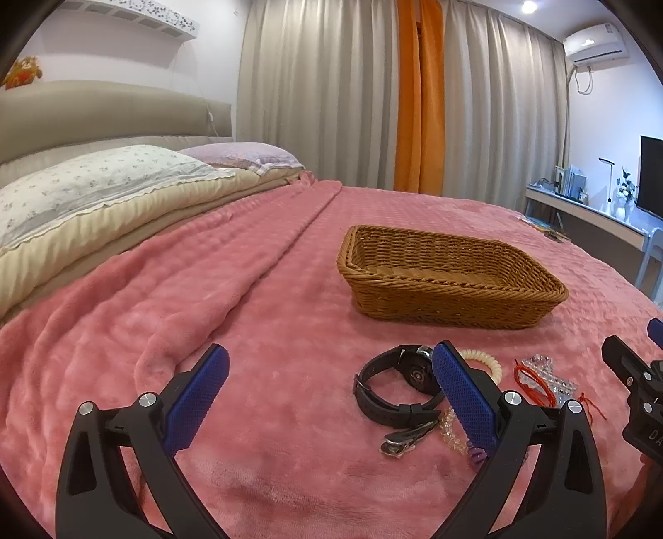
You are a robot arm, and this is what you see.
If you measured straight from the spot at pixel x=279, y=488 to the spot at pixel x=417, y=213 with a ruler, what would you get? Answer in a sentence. The estimated distance from the spot at pixel x=417, y=213 to the spot at pixel x=279, y=488 is 33 inches.
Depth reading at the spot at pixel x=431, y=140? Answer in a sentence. Measured from the camera, the spot at pixel x=431, y=140 is 68 inches away.
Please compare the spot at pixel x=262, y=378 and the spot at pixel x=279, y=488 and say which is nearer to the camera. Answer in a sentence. For the spot at pixel x=262, y=378 versus the spot at pixel x=279, y=488, closer to the camera is the spot at pixel x=279, y=488.
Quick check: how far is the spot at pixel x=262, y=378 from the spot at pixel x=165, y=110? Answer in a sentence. The distance of the spot at pixel x=262, y=378 from the spot at pixel x=165, y=110 is about 53 inches.
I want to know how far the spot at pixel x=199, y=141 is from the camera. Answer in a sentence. From the lens, the spot at pixel x=199, y=141 is about 46 inches away.
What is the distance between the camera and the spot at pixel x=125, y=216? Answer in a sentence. The spot at pixel x=125, y=216 sits 12 inches from the camera.
